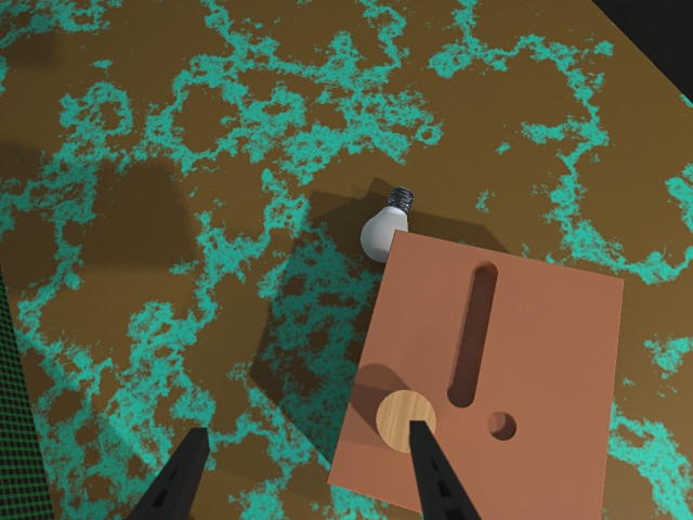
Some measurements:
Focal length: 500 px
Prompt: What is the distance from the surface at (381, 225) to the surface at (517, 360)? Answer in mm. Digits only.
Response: 123

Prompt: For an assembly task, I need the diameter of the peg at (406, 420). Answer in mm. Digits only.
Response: 26

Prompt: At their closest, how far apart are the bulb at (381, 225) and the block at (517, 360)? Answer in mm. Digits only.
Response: 7

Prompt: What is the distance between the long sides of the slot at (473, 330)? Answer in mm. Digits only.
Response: 13

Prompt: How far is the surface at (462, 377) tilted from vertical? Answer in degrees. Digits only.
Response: 90

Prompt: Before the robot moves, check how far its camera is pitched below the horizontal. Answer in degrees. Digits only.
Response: 68

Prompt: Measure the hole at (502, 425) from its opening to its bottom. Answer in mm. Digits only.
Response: 5

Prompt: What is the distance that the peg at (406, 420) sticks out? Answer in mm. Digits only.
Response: 18

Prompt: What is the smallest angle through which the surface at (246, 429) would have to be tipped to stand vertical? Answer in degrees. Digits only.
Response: 90

